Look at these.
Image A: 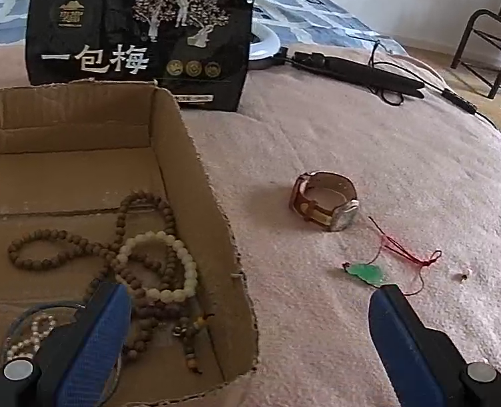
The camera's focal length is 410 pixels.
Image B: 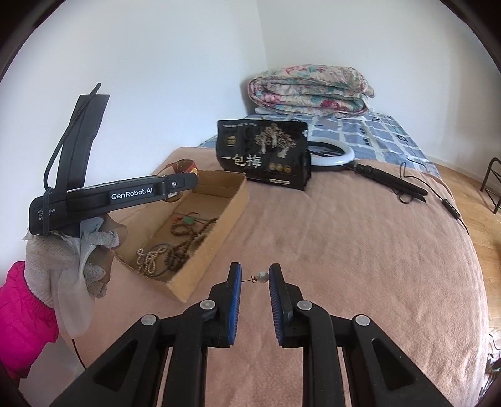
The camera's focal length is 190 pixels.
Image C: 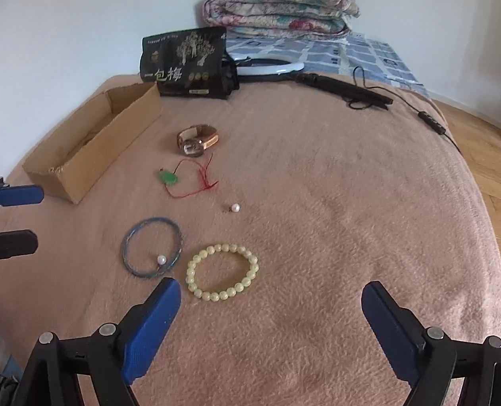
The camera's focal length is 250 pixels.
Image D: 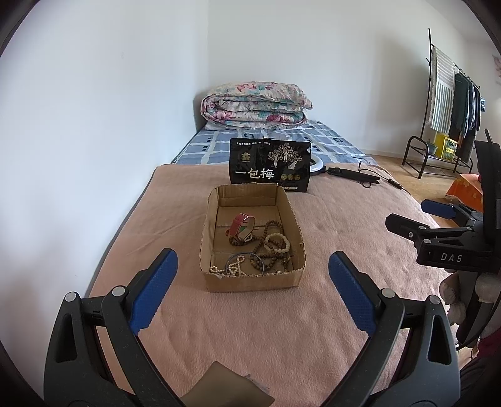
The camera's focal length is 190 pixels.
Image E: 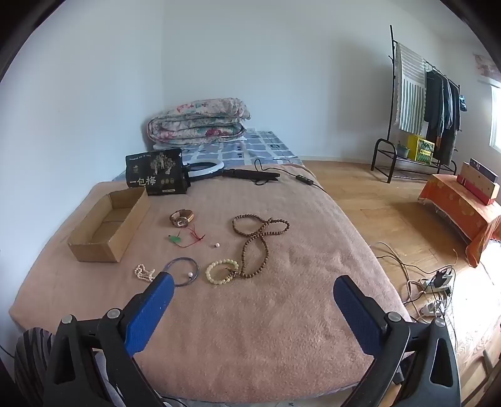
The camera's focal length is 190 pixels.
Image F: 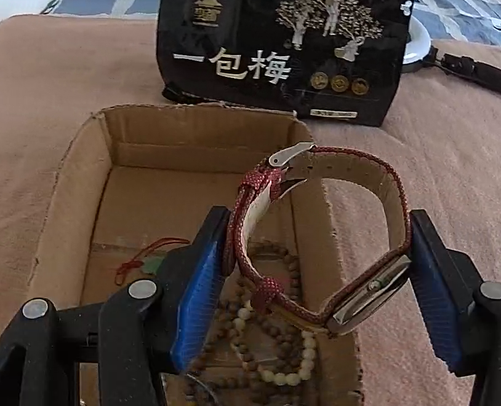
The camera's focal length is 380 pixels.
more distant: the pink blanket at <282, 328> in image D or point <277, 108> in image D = Point <277, 108> in image D.
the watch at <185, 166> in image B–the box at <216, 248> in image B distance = 145 mm.
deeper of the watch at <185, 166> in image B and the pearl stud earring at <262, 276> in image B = The watch.
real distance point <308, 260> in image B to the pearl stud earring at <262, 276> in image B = 184 mm.
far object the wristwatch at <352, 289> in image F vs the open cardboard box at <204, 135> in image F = The open cardboard box.
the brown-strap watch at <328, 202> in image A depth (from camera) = 363 mm.
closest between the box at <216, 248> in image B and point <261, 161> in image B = The box at <216, 248> in image B.
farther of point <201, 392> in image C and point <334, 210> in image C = Point <334, 210> in image C.
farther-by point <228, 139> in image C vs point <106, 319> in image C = 165 mm.
